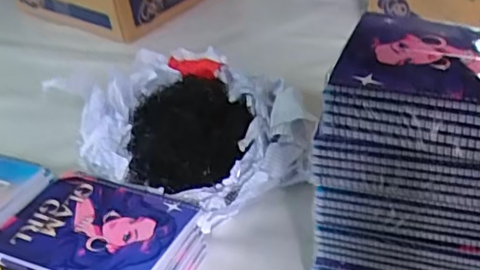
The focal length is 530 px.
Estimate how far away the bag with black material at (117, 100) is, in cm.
77.9
